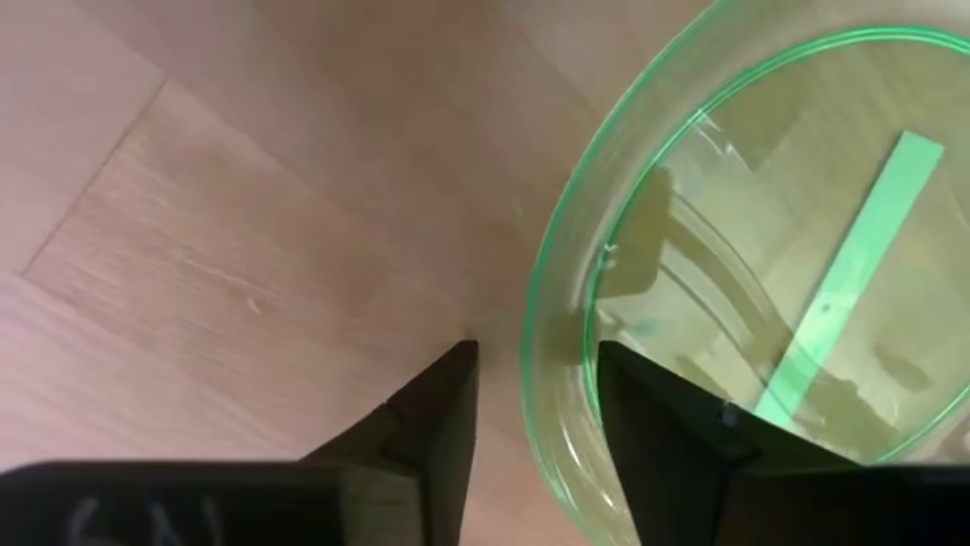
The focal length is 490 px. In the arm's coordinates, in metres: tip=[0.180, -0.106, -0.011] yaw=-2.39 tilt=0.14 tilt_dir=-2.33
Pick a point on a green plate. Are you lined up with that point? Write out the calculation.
Green plate: pixel (728, 228)
Going straight down, the gripper lands at: (535, 358)
Error right in the picture ≈ 0.044 m
Error up in the picture ≈ 0.028 m
Picture right, in the arm's axes = (cos(yaw), sin(yaw)) = (cos(-2.39), sin(-2.39)) = (-0.731, -0.683)
Picture up, in the arm's axes = (-sin(yaw), cos(yaw)) = (0.683, -0.731)
Move = error right × picture right + error up × picture up = 0.044 × (-0.731, -0.683) + 0.028 × (0.683, -0.731) = (-0.013, -0.051) m
Goal = tip + move = (0.180, -0.106) + (-0.013, -0.051) = (0.167, -0.157) m
Distance to move = √((-0.013)² + (-0.051)²) = 0.053 m
Lined up (within 0.02 m)? 0.053 ≥ 0.02, so no
